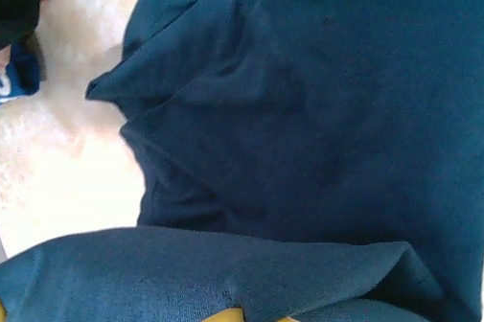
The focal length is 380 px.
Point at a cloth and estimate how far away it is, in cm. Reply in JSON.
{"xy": [92, 298], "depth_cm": 15.7}
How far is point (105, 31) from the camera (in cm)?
30.4
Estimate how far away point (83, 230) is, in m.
0.437
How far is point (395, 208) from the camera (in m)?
0.198
